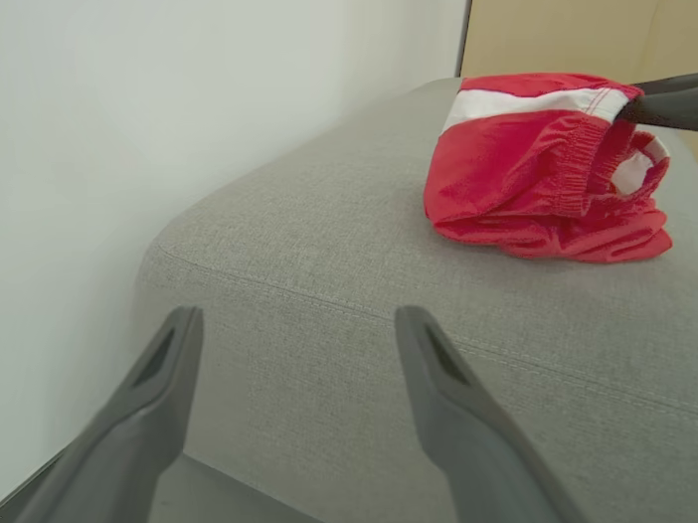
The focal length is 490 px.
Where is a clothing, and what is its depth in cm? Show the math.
Location: (546, 172)
Edges: (547, 74), (547, 257)
Size in the image = 257 - 74 = 183 px
Physical size ≈ 12.8 cm
Depth = focal length * physical size / size in the image = 490 * 12.8 / 183 = 34.3 cm
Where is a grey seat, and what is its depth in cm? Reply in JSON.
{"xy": [634, 358], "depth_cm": 29.2}
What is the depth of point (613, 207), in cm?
34.3
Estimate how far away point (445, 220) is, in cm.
36.2
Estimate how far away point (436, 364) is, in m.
0.086
